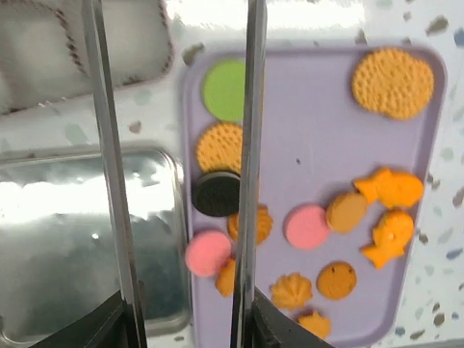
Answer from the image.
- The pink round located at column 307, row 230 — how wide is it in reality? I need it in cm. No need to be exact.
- Roughly 4 centimetres.
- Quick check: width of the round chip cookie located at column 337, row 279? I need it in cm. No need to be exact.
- Roughly 4 centimetres.
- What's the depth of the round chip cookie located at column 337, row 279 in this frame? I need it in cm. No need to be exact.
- Roughly 38 centimetres.
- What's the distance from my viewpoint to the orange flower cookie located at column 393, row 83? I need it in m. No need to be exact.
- Roughly 0.29 metres.
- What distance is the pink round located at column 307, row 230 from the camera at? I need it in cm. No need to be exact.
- Roughly 35 centimetres.
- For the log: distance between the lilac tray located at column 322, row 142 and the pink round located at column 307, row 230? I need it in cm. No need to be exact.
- Roughly 8 centimetres.
